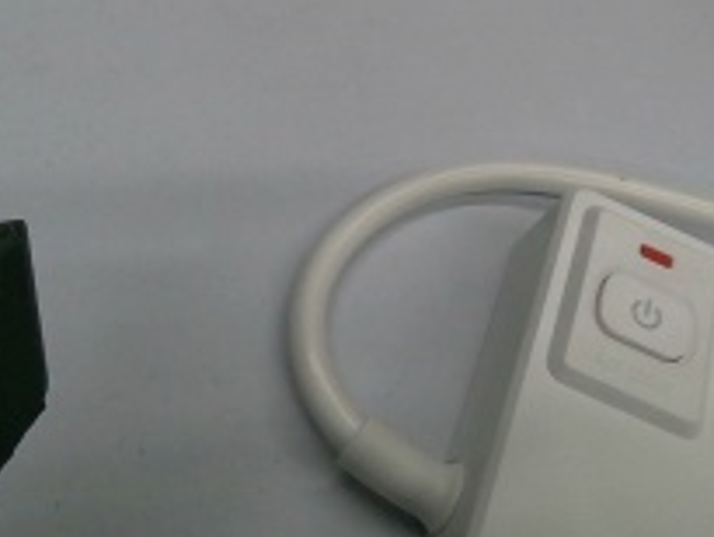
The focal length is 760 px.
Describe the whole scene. A white plastic device, cut off by the frame at the right, has a power button and a small red mark on its raised panel. A thick white cord leaves its end and loops up behind it on a plain, pale grey surface. A dark shape, possibly part of a gripper, pokes in at the left edge.
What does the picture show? It shows part of a white device with a power button and a thick, curved white cord on a pale grey surface.
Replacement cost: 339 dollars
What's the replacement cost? 339 dollars
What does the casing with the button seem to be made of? It seems to be made of smooth, hard plastic.
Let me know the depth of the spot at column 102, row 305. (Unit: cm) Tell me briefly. 14.6 cm, roughly.
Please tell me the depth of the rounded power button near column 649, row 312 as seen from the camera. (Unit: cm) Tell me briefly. About 13.9 cm.
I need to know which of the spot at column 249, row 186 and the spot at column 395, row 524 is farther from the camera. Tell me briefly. Looks like the spot at column 249, row 186.
